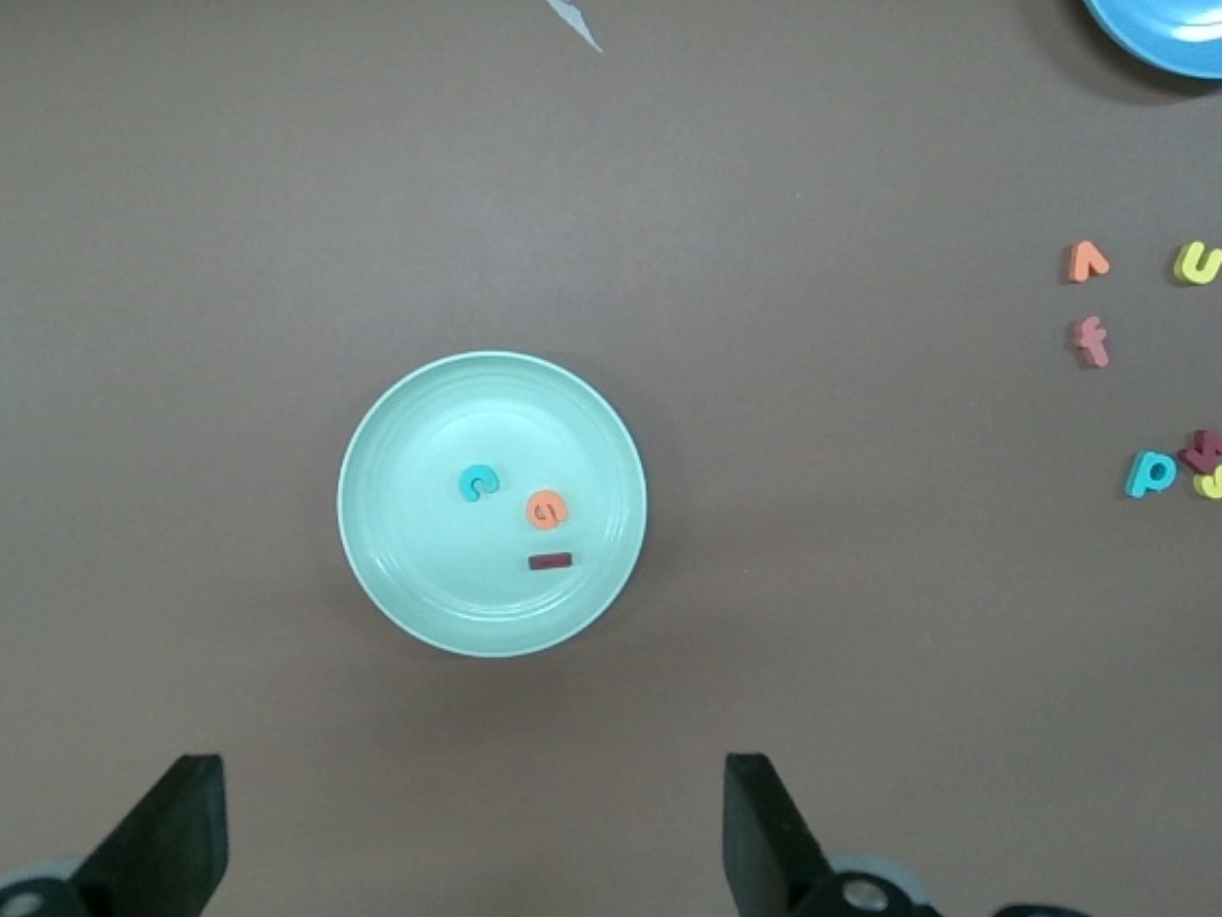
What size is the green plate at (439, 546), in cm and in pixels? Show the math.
True span: about 19.5 cm
Opposite edges: (339, 504), (644, 504)
Span in pixels = 644 - 339 = 305 px
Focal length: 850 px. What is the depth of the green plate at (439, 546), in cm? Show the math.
Depth = focal length * true span / span in pixels = 850 * 19.5 / 305 = 54.3 cm
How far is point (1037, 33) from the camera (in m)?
0.533
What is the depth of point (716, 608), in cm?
57.0
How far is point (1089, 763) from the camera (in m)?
0.579
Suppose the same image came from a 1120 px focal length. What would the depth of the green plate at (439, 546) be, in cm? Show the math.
Depth = focal length * true span / span in pixels = 1120 * 19.5 / 305 = 71.6 cm
